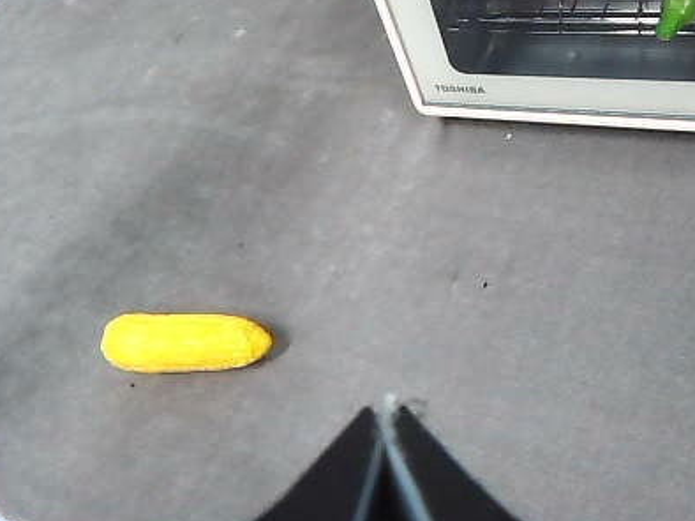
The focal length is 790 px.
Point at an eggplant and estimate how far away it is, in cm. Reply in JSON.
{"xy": [676, 15], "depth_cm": 48.2}
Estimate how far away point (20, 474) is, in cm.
58.9
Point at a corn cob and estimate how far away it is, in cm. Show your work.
Pixel: (184, 343)
Edges: (99, 343), (276, 343)
Span in the image = 276 - 99 = 177 px
Physical span ≈ 13.4 cm
Depth = focal length * physical span / span in the image = 790 * 13.4 / 177 = 59.8 cm
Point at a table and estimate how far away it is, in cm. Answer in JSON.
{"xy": [517, 290], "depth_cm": 54.8}
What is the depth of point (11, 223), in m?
0.757
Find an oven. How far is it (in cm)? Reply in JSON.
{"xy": [637, 98], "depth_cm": 54.8}
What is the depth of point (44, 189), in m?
0.771
